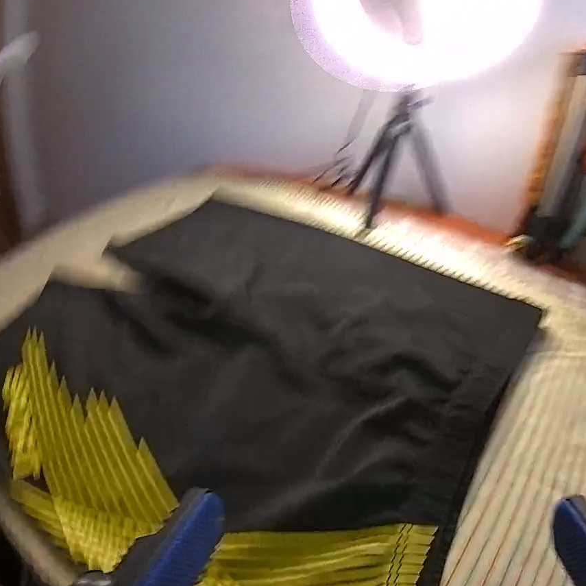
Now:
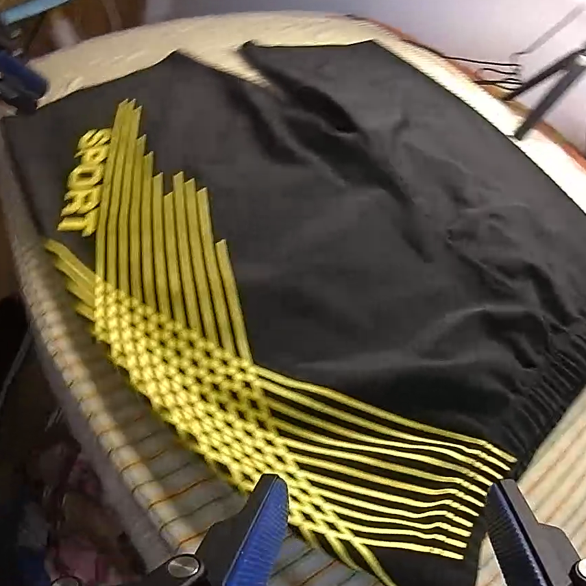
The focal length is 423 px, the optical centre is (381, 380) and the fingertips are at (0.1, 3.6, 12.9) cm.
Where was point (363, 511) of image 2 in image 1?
out of view
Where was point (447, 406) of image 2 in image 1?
[360, 510]
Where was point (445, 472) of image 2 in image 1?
[375, 565]
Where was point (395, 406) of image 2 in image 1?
[319, 525]
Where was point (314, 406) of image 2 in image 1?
[253, 550]
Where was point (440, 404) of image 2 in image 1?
[353, 511]
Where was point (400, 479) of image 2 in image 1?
[340, 583]
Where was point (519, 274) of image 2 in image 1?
[392, 367]
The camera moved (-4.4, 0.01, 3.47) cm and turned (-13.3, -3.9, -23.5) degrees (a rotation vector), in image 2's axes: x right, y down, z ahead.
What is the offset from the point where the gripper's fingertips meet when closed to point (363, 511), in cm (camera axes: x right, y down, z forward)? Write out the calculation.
Same point in image 1: out of view, so can't triangulate
Depth by eye ~ 15.3 cm
Right of the camera ~ -0.7 cm
Down from the camera ~ 4.9 cm
Offset = (right, down, depth) - fingertips = (-0.7, 4.9, 15.3) - (0.1, 3.6, 12.9) = (-0.8, 1.3, 2.4) cm
Between the fingers? no
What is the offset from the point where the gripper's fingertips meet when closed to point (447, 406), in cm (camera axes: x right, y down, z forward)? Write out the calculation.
Same point in image 1: (360, 510)
Lens distortion: small
Corrected for the turn = (360, 510) rotated by (13.3, 3.9, 23.5) degrees = (360, 398)
Disparity in x = 360 - 447 = -87 px
Pixels from centre = 360 - 381 = -21 px
Depth = (focal length * move right - pixels from centre * move ahead) / disparity = (423 * (-4.4) - (-21) * 3.47) / (-87) = (-1861.2 - (-72.87)) / (-87) = -1788.33 / (-87) = 20.6 cm
Right of the camera = (x - centre x) * depth / focal length = (447 - 381) * 20.6 / 423 = 3.2 cm
Down from the camera = (y - centre y) * depth / focal length = (406 - 380) * 20.6 / 423 = 1.3 cm
Offset = (right, down, depth) - fingertips = (3.2, 1.3, 20.6) - (0.1, 3.6, 12.9) = (3.1, -2.3, 7.7) cm
Between the fingers? no
